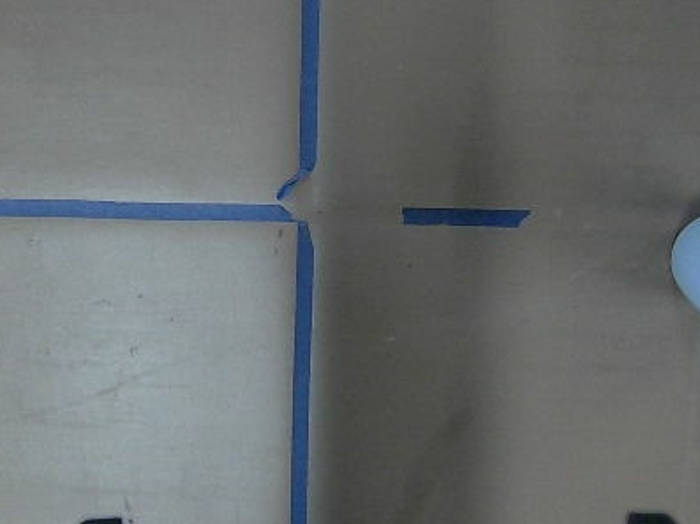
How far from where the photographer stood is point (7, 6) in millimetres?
439

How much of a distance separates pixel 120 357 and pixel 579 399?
276mm

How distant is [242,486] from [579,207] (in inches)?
10.28

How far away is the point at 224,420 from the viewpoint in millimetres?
491

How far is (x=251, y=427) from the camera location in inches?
19.42

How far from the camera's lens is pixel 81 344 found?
47.8 cm

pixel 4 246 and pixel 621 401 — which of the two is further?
pixel 621 401

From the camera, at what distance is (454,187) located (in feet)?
1.552

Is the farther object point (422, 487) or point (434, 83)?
point (422, 487)

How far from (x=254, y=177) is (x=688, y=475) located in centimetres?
32.2

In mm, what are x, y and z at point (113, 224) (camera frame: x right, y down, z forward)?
(-136, -21, 466)

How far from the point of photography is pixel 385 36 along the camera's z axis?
17.89 inches

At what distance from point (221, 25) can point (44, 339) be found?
20.9 cm

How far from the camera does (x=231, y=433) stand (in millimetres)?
493

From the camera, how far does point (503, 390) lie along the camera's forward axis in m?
0.498

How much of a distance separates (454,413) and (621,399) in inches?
4.00

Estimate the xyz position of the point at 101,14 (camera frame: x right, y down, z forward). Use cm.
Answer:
(-13.8, -13.7, 44.3)

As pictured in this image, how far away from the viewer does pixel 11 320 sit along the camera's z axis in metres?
0.472

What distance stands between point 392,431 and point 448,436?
0.034 metres

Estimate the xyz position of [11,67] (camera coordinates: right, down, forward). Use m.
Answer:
(-0.189, -0.108, 0.445)
